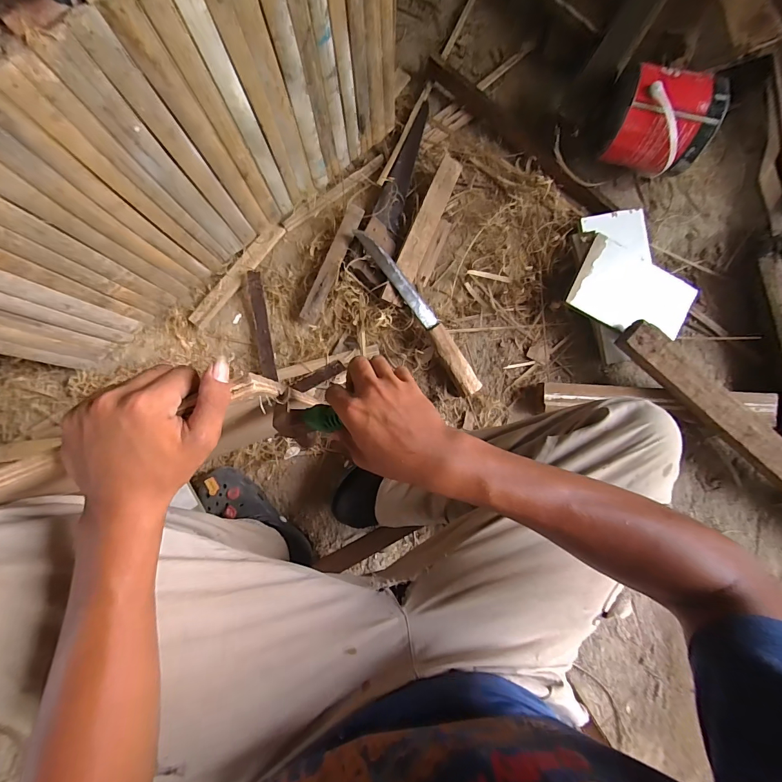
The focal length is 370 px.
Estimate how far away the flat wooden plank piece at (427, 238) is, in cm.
74.0
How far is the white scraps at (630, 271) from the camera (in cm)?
73.5
